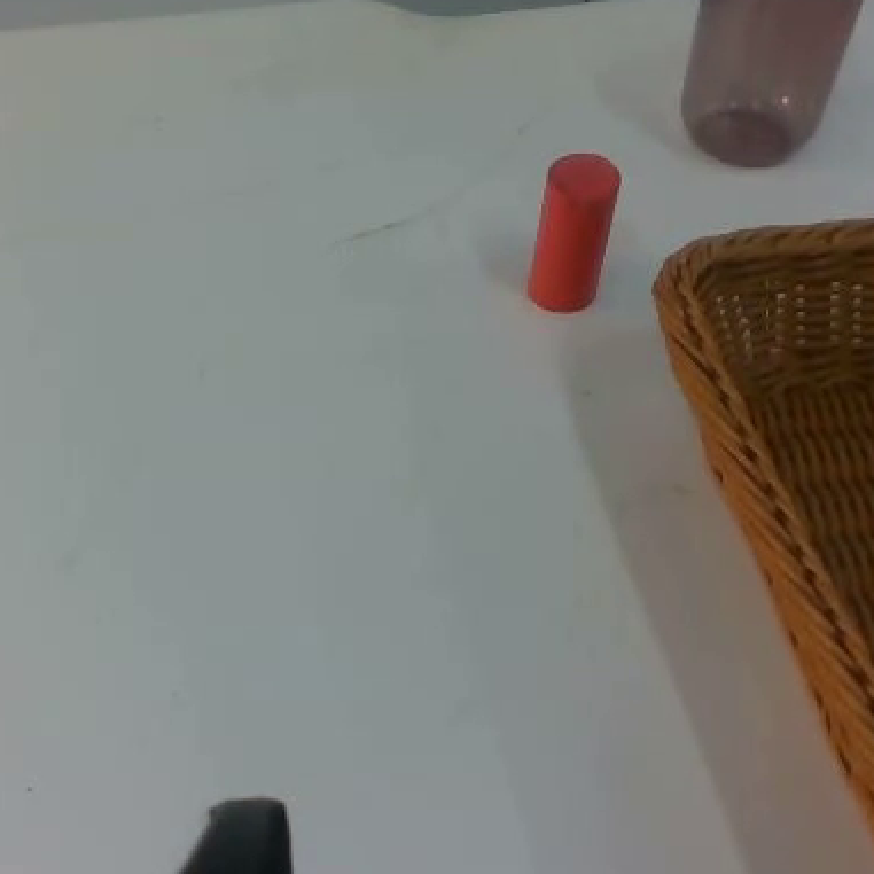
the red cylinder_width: 2.7 cm.
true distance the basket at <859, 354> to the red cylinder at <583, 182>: 12.9 cm.
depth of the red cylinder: 57.1 cm.
